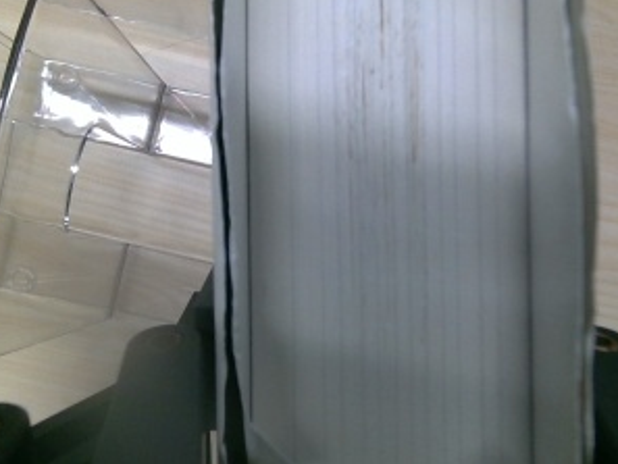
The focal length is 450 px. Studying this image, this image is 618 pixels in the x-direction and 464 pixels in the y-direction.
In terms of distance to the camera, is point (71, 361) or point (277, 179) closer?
point (277, 179)

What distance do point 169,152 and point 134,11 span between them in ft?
0.287

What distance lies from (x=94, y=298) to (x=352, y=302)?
0.248m

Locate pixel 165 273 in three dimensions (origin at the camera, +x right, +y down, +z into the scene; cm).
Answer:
(-8.6, 2.5, 27.0)

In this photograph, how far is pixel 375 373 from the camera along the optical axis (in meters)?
0.063

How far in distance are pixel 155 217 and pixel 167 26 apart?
4.52 inches

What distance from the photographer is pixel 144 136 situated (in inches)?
10.66

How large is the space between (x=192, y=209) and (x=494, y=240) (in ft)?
0.757

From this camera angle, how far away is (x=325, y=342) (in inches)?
2.52

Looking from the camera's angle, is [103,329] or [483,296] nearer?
[483,296]

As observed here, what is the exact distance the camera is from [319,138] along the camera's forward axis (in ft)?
0.206

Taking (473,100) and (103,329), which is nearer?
(473,100)

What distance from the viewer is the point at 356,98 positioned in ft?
0.204

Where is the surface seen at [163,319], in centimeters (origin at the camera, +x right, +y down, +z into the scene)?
(-8.7, 5.2, 27.0)

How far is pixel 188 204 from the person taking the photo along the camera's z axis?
27.1 cm

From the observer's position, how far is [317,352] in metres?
0.064

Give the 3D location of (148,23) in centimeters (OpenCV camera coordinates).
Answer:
(-9.6, -12.4, 27.2)

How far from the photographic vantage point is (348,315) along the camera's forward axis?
6.3 centimetres

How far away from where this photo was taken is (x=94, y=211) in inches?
10.67

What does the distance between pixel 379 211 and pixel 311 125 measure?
15 millimetres

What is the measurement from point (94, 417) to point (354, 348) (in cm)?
4.0
